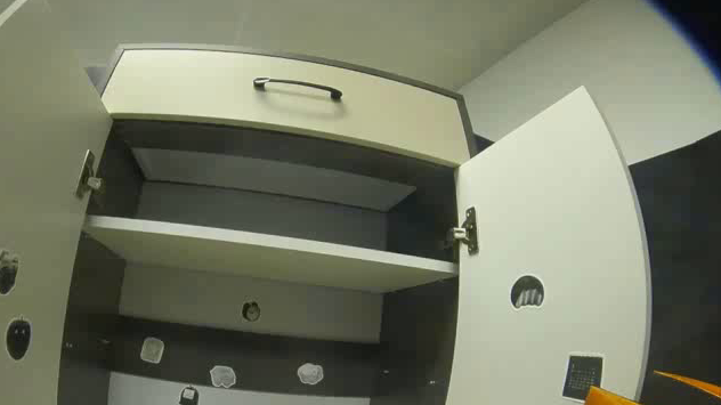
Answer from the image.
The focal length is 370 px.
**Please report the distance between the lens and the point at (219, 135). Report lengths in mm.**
I'd say 441 mm.

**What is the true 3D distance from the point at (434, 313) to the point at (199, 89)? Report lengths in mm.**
Roughly 458 mm.

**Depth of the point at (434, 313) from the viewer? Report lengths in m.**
Somewhere near 0.488 m.

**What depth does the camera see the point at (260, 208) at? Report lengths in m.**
About 0.645 m from the camera.

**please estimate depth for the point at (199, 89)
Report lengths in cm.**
Roughly 41.9 cm.

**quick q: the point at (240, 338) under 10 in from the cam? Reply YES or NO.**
NO

